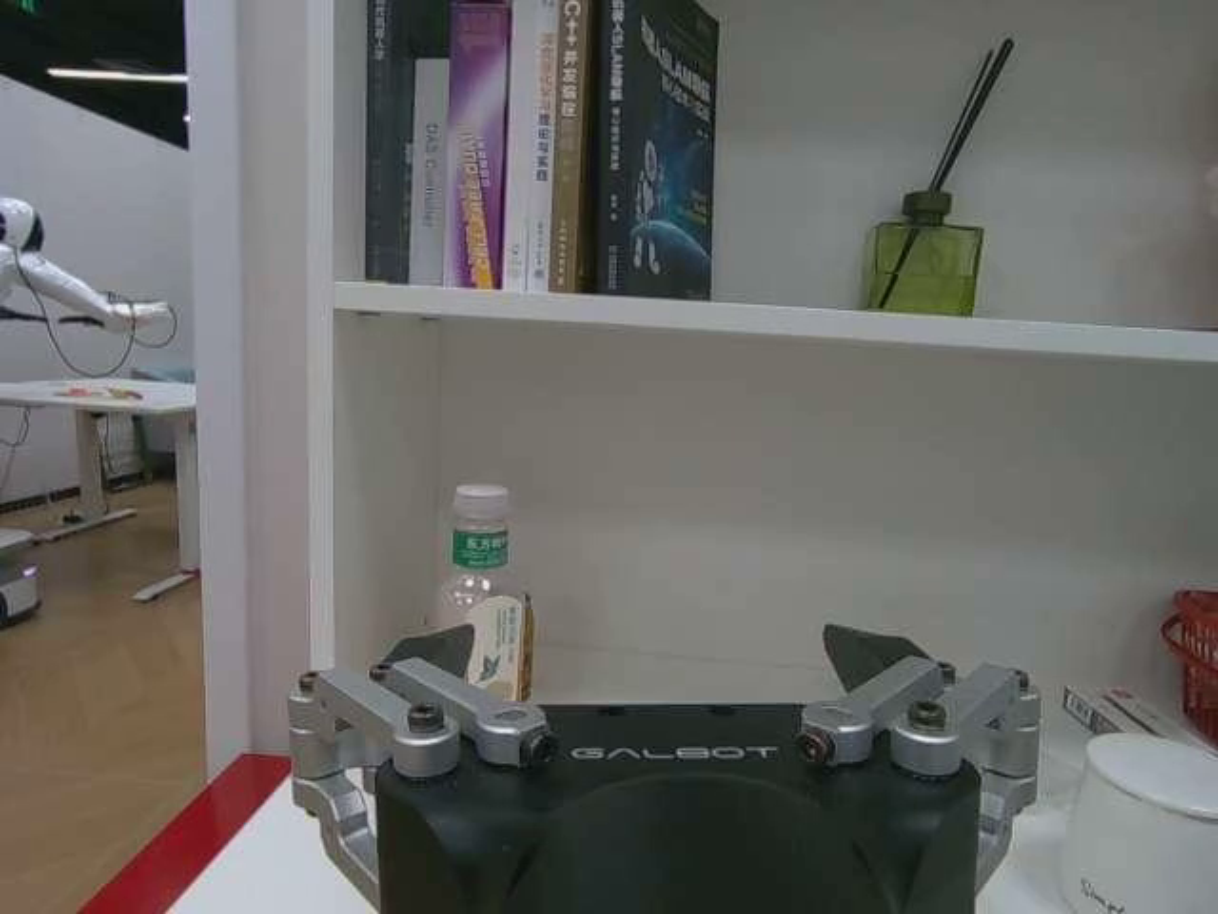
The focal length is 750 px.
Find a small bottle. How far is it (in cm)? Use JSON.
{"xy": [923, 275], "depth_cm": 63.1}
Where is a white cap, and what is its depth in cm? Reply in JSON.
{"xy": [484, 505], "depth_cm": 52.4}
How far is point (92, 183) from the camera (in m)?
4.135
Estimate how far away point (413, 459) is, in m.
0.663
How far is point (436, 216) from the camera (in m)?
0.540
